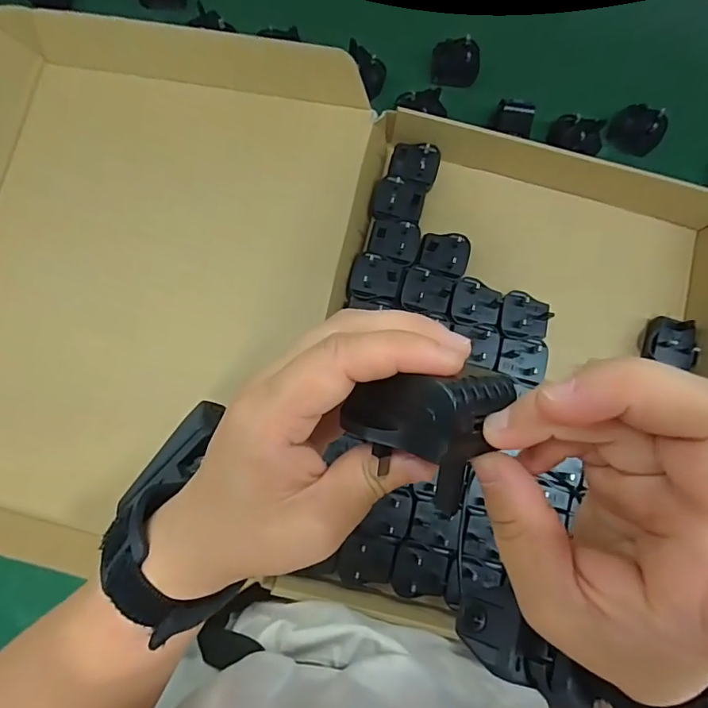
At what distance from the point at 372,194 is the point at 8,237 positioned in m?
0.374

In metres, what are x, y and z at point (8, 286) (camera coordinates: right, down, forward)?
(-0.356, -0.069, 0.494)

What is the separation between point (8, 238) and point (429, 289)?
42.9 centimetres

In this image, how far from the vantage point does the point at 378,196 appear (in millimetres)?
494

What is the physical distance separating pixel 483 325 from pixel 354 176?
0.628ft

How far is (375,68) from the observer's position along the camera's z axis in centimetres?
51.8

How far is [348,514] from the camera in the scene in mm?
167

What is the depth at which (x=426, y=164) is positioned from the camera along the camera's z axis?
49.0 centimetres

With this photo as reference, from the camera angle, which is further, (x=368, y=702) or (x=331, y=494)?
(x=368, y=702)

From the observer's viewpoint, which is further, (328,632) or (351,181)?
(351,181)

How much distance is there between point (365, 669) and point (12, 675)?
17.2cm

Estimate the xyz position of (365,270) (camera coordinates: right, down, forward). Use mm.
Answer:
(11, -82, 471)

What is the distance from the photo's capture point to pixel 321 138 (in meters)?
0.470

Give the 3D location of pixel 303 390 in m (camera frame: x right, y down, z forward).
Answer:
(-0.015, 0.011, 0.147)

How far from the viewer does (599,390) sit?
119mm

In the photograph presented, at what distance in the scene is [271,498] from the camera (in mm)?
158

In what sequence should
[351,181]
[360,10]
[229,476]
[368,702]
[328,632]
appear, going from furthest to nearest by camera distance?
[360,10]
[351,181]
[328,632]
[368,702]
[229,476]

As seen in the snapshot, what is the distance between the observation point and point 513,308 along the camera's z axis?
47.6cm

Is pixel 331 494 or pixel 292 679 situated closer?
pixel 331 494

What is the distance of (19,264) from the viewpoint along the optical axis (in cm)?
49.9

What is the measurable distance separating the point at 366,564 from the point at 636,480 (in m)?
0.327

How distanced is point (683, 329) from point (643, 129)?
229mm

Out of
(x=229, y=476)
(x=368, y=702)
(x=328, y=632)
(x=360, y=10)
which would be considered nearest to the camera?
(x=229, y=476)
